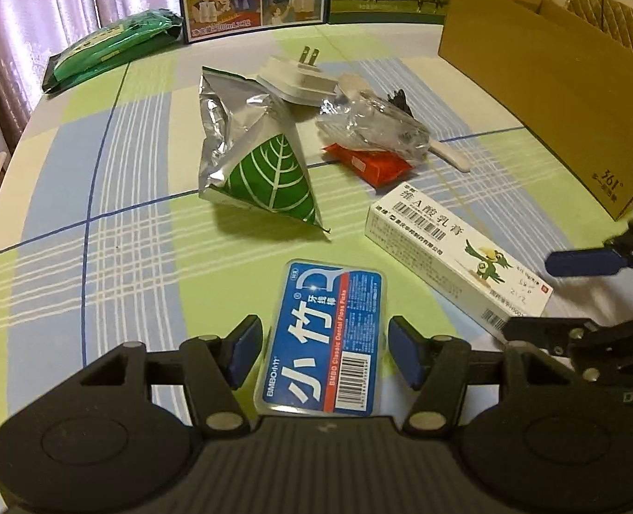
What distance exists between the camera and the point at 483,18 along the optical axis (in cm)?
30.9

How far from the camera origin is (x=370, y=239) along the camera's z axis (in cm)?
23.4

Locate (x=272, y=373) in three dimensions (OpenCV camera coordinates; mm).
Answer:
(-19, 50, 140)

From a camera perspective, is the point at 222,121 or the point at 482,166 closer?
the point at 222,121

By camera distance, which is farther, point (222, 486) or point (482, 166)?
point (482, 166)

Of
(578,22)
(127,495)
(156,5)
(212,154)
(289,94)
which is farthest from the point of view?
(156,5)

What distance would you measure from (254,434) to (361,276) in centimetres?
12.5

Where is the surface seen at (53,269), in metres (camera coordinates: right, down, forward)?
(-0.199, 0.012, 0.206)

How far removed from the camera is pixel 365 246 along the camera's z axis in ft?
0.76

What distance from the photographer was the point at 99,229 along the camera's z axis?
228mm

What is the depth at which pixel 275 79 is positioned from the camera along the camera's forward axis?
27.9cm

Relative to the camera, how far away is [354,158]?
0.852ft

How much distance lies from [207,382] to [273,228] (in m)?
0.17

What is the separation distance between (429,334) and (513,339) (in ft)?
0.17

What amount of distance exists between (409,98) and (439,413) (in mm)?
352

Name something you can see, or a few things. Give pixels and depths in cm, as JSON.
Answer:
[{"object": "desk", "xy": [98, 220], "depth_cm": 23.2}, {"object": "floss-pick case", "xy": [325, 336], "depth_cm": 15.6}]

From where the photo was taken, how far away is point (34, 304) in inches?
7.44

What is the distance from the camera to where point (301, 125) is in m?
0.30
